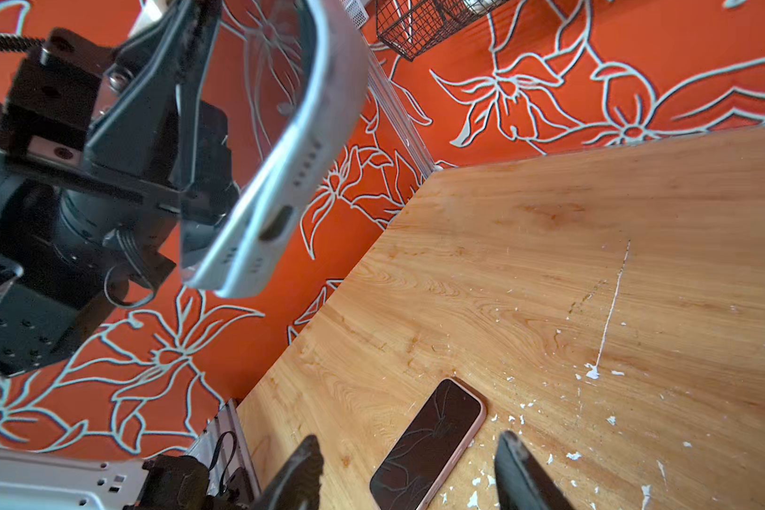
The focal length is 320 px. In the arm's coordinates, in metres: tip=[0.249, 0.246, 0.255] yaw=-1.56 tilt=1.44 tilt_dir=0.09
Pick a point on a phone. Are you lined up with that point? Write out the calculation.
Phone: at (416, 468)
Going straight down, the gripper lands: below the picture
Offset right in the picture ≈ -0.139 m
Offset up in the picture ≈ 0.113 m
Picture right, in the arm's axes = (cos(yaw), sin(yaw)) = (cos(-1.56), sin(-1.56)) = (0.011, -1.000)
Picture up, in the arm's axes = (-sin(yaw), cos(yaw)) = (1.000, 0.011)
Move = offset right × picture right + offset up × picture up = -0.139 × (0.011, -1.000) + 0.113 × (1.000, 0.011) = (0.111, 0.140) m
Goal = tip + move = (0.249, 0.246) + (0.111, 0.140) = (0.360, 0.386) m
Length of the move = √(0.111² + 0.140²) = 0.179 m
Lined up (within 0.02 m)? 0.179 ≥ 0.02, so no
